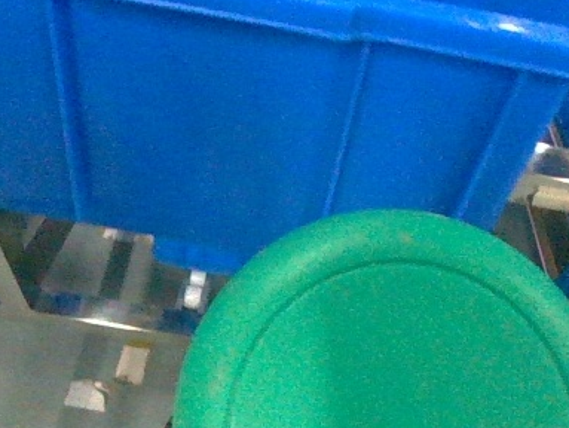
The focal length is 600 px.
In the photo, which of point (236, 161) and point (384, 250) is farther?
point (236, 161)

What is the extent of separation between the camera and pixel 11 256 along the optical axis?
71.9cm

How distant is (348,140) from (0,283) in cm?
61.2

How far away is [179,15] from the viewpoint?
0.245m

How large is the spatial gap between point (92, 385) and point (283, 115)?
33.27 inches

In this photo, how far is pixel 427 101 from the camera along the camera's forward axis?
0.264 m

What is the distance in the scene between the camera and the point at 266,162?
29.7 cm

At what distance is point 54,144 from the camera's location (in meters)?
0.308

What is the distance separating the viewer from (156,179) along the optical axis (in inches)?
12.43

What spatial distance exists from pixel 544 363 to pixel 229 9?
19.5 cm

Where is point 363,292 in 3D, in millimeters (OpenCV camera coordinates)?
(9, 9, 69)

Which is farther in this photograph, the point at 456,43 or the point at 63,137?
the point at 63,137

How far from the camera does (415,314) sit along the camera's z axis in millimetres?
69

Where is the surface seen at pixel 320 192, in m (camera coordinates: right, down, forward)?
(0.018, -0.011, 0.308)

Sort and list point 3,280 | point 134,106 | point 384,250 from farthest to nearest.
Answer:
point 3,280 > point 134,106 > point 384,250

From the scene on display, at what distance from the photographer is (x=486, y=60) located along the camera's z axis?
23.8cm

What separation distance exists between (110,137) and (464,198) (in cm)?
18.0
